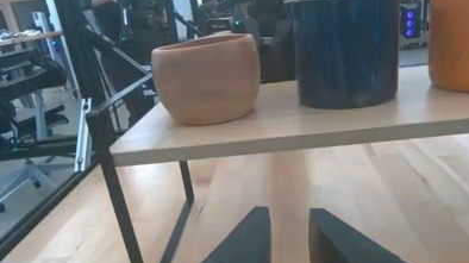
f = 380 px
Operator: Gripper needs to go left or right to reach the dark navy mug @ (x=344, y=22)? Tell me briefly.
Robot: Right, judging by the image.
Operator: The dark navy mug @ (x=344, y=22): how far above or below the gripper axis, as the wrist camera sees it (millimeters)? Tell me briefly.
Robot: That's 58 mm up, gripper frame.
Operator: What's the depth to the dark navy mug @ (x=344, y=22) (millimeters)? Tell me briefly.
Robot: That's 296 mm.
